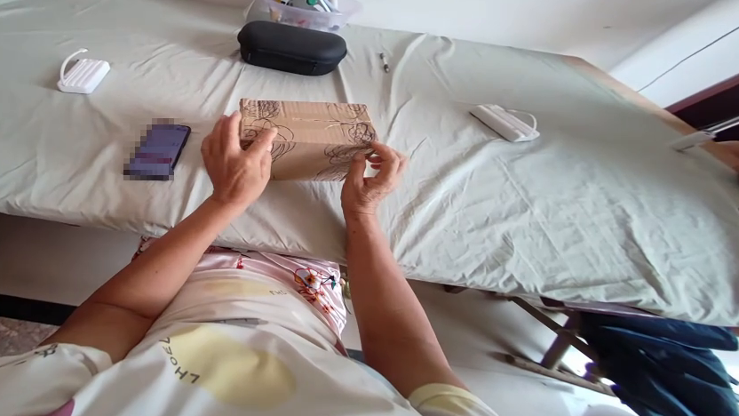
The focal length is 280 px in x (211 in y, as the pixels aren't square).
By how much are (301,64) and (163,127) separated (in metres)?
0.428

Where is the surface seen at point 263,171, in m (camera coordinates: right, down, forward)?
(-0.124, -0.057, 0.337)

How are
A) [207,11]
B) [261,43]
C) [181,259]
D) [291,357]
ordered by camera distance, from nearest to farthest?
[291,357] → [181,259] → [261,43] → [207,11]

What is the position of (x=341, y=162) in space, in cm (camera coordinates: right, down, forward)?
(-3.8, -9.0, 45.1)

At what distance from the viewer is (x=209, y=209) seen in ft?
1.020

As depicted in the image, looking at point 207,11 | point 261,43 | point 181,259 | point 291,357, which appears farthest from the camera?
point 207,11

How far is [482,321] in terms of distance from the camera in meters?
1.161

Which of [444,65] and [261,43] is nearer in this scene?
[261,43]

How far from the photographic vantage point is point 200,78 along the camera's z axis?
0.549 m

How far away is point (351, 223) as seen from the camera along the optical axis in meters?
0.443

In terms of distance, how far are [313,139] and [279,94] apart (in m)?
0.361

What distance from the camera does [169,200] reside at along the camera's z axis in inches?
14.51

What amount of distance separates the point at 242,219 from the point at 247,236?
3.5 centimetres

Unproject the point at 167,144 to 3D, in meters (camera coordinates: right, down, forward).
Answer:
(-0.340, -0.141, 0.401)

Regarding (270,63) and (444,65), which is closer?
(270,63)

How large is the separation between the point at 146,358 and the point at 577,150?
0.997 m

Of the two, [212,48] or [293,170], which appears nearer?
[293,170]

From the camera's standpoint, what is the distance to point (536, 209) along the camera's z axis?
0.705 meters

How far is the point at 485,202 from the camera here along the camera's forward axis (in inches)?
25.73

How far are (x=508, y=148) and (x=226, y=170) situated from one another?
2.237ft

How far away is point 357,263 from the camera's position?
432 mm

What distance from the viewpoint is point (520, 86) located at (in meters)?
1.060

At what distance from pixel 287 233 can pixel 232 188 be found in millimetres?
149
